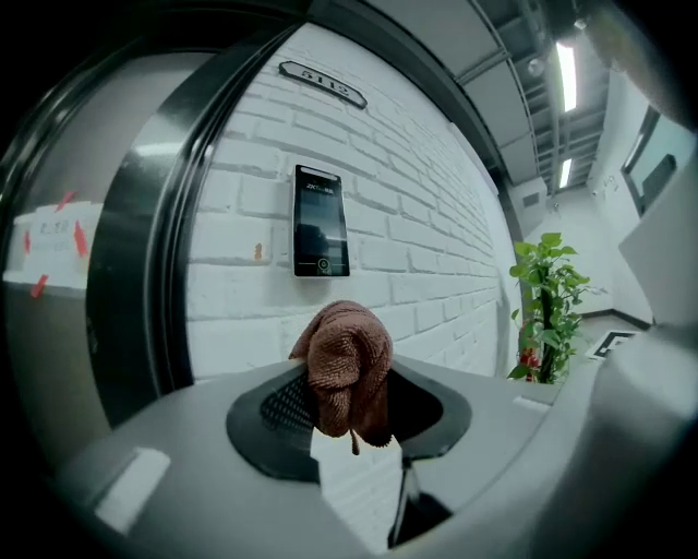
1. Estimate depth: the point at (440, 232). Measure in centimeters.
It's roughly 43.5 cm from the lens.
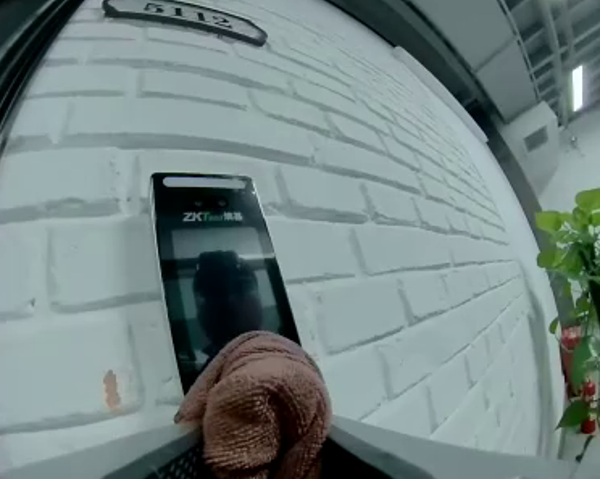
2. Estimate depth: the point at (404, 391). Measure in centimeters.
It's roughly 20.4 cm from the lens.
